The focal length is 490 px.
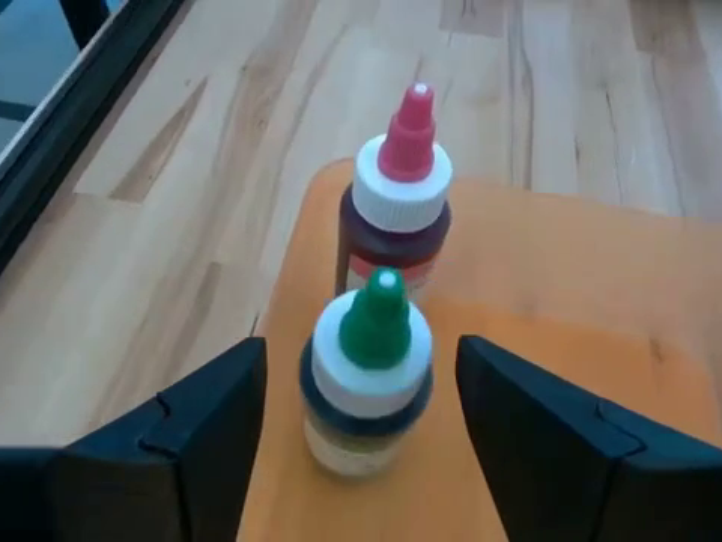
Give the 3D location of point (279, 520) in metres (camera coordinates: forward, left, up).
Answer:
(0.172, 0.030, -0.090)

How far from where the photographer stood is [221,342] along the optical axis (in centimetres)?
20.7

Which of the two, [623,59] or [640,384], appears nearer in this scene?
[640,384]

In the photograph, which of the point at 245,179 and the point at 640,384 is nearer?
the point at 640,384

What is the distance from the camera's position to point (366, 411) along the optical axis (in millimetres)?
124

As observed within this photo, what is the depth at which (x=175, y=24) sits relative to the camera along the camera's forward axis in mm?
328

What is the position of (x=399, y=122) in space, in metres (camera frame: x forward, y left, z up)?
(0.127, -0.010, 0.038)

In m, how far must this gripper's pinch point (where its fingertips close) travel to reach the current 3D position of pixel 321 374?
0.02

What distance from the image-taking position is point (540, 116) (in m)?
0.30

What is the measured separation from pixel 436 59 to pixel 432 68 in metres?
0.01

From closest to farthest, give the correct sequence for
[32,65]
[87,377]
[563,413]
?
[563,413], [87,377], [32,65]

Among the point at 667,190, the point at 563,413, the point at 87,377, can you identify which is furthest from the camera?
the point at 667,190

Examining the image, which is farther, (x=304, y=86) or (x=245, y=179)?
(x=304, y=86)

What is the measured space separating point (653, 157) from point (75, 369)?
315 millimetres

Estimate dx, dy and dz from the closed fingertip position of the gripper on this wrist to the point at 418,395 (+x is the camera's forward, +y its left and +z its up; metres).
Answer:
(0.020, -0.014, -0.012)

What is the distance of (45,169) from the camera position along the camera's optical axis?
0.24 metres

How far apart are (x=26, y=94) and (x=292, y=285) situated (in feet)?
5.72

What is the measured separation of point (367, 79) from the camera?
0.31m

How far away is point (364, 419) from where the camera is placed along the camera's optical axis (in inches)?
4.99

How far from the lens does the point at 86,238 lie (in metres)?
0.23

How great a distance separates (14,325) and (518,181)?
10.12 inches

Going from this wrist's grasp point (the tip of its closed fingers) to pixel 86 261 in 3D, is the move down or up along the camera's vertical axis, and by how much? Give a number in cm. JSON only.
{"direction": "up", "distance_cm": 2.5}

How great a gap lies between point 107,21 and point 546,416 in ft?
1.15

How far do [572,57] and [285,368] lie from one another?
0.28 meters

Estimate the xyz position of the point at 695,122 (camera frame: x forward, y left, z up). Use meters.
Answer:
(0.304, -0.197, 0.087)

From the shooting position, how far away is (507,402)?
0.275 feet

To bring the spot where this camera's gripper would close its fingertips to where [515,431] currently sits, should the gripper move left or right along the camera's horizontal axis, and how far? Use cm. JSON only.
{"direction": "right", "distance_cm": 2.4}
